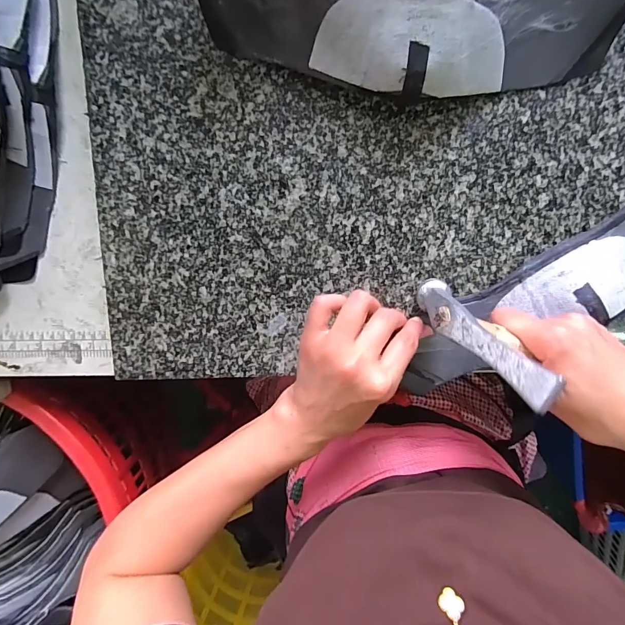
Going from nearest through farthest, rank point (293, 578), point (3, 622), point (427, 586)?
point (427, 586) → point (293, 578) → point (3, 622)

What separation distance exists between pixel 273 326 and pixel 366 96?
0.212 m

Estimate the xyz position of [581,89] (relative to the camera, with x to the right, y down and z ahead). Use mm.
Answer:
(221, -184, 276)

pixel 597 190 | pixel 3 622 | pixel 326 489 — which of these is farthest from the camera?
pixel 3 622

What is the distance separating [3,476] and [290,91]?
54.7 centimetres

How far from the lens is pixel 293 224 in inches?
12.49

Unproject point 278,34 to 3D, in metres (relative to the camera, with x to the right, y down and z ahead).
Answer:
(-0.026, -0.210, 0.265)

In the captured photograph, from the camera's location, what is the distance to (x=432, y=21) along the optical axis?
8.92 inches

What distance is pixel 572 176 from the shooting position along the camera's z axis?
0.289 m

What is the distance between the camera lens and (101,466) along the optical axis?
1.491 feet

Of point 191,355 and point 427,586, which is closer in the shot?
point 427,586

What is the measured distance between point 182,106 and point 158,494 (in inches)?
12.78

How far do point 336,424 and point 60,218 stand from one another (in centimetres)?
31.2

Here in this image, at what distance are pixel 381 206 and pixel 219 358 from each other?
20.0 centimetres

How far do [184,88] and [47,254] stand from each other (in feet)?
0.656

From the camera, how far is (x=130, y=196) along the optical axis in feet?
1.062

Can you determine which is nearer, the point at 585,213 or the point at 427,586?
the point at 427,586

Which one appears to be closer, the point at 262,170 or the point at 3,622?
the point at 262,170

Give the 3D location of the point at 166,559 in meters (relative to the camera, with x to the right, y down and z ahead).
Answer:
(-0.110, 0.187, 0.301)

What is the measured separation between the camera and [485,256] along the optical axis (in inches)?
12.16

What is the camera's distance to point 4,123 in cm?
30.4

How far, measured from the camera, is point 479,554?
225mm

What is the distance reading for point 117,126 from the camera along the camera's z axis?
313mm
